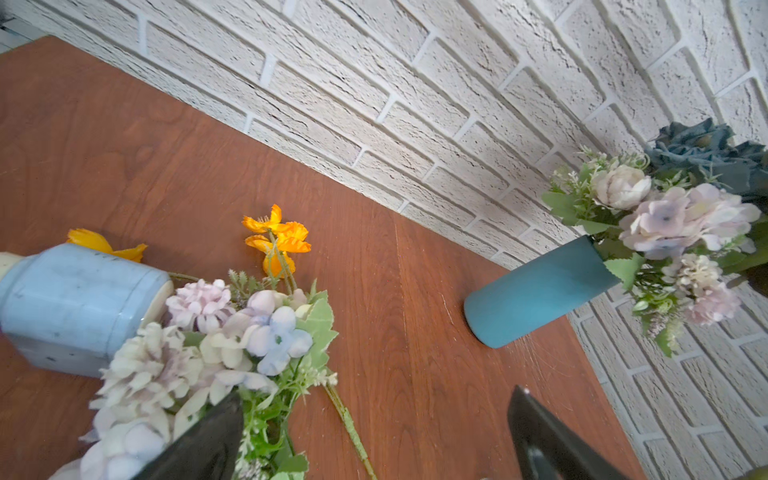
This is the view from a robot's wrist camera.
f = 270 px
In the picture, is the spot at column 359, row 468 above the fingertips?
No.
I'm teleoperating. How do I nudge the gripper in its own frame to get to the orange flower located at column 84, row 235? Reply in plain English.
The TCP reaches the orange flower located at column 84, row 235 after a tool-frame translation of 0.232 m to the left, 0.002 m up and 0.139 m forward.
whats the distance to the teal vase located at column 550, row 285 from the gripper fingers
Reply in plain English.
From the end effector fingertips to the teal vase located at column 550, row 285 it is 0.383 m.
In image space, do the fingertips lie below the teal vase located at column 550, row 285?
Yes.
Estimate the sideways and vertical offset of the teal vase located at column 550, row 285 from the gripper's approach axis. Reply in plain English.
The alignment correction needed for the teal vase located at column 550, row 285 in gripper coordinates is 0.252 m to the right and 0.127 m down.
